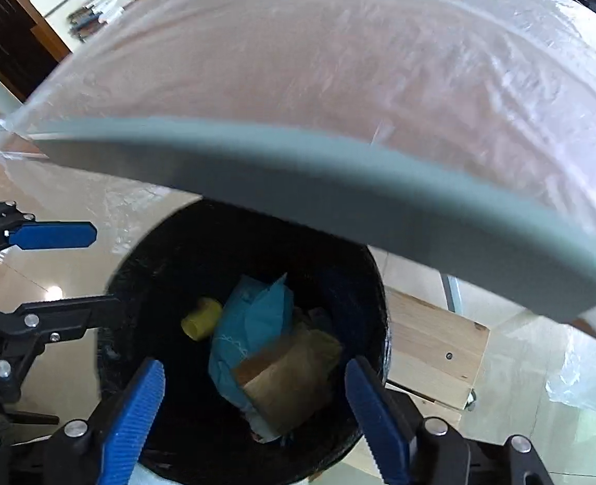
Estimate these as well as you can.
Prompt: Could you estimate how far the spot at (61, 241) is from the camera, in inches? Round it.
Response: 6 inches.

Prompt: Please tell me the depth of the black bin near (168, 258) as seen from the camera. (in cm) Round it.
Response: 28 centimetres.

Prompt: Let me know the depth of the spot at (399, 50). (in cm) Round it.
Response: 13 centimetres.

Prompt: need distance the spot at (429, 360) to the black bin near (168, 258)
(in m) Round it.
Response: 0.36 metres.

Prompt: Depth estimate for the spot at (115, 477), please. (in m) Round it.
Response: 0.05 metres.

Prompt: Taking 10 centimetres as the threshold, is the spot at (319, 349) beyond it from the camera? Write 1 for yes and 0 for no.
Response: 1

